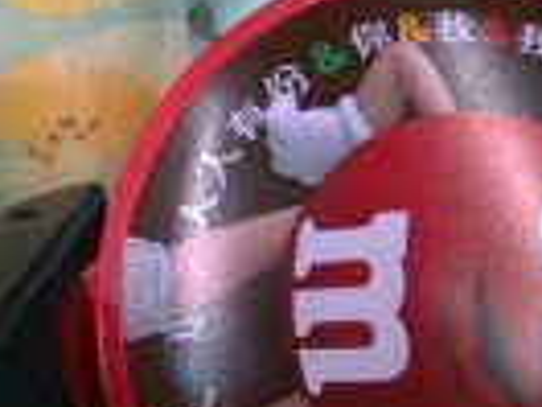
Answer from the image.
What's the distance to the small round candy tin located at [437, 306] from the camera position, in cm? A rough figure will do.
Maybe 8cm.
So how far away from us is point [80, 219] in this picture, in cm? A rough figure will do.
Around 9cm.
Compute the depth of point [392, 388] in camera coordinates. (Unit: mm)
It's roughly 79mm from the lens.
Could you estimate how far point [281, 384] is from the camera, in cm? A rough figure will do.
Roughly 8cm from the viewpoint.
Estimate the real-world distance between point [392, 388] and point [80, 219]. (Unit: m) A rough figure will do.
The distance is about 0.04m.
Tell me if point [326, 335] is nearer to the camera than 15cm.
yes
